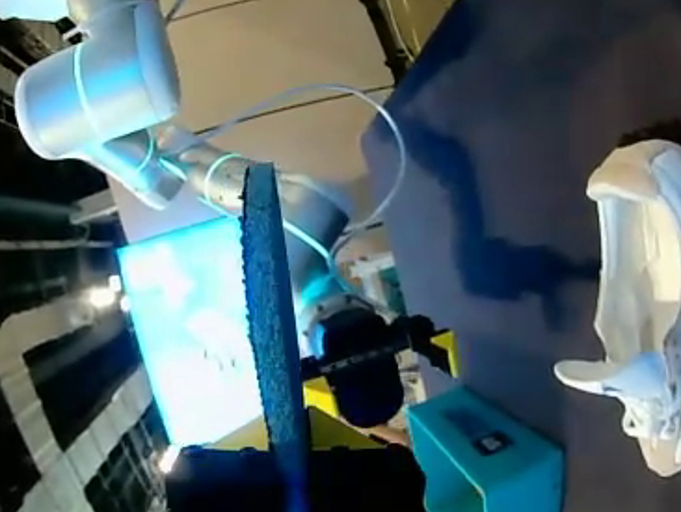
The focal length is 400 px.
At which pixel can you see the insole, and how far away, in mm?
(268, 343), 74 mm

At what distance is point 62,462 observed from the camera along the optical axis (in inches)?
157.48

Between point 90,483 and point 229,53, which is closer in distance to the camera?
point 229,53

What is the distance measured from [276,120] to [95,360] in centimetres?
597.5

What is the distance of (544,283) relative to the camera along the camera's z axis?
464mm

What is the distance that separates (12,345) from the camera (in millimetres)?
3804

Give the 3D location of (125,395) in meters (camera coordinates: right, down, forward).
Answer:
(-4.042, 2.697, 6.366)

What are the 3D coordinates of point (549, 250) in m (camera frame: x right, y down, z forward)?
(0.259, -0.007, 0.437)

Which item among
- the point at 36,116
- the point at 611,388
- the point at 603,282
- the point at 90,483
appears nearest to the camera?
the point at 611,388

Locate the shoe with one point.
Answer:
(659,298)

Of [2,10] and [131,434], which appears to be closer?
[2,10]

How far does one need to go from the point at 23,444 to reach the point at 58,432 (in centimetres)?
81.7

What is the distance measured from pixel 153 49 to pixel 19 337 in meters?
5.724

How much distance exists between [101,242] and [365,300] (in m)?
7.775

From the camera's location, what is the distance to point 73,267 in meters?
5.790

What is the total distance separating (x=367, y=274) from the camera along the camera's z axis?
191.6cm

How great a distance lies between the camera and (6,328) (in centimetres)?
377.0

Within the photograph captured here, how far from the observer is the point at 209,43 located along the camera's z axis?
2013mm

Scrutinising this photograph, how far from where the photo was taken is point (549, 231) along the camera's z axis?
42.9cm
